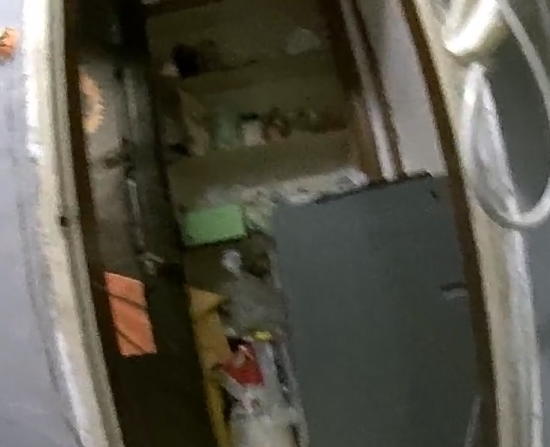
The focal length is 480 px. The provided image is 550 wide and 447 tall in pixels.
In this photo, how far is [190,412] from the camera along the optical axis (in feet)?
4.940

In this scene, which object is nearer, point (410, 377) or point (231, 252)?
point (410, 377)

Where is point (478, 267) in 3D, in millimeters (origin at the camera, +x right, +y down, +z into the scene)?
(346, 64, 771)

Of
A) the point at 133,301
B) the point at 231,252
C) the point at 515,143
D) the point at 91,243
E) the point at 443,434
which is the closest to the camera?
the point at 515,143

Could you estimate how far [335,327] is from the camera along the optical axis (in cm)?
106.2

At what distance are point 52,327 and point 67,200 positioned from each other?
218 mm

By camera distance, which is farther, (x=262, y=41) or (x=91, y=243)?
(x=262, y=41)

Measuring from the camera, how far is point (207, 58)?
2.126m

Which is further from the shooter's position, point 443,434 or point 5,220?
point 443,434

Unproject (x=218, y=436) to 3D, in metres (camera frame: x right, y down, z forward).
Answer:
(-0.202, 0.731, 1.549)

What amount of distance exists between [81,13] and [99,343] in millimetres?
1489

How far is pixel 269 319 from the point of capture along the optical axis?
171.4 centimetres

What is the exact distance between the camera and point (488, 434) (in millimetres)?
770

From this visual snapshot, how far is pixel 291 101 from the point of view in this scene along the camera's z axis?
2090 millimetres

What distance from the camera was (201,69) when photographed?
211.3cm

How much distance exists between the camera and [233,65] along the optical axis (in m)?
2.105

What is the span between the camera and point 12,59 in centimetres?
77.6

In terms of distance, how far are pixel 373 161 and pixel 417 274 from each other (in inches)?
36.89

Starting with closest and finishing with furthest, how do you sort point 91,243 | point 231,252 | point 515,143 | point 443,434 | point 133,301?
point 515,143 → point 91,243 → point 443,434 → point 133,301 → point 231,252

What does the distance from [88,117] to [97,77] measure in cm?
16.1

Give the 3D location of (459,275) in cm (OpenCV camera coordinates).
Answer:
(44.1, 11.1, 109.2)

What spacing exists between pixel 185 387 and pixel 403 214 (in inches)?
36.16

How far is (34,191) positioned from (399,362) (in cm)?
85.1
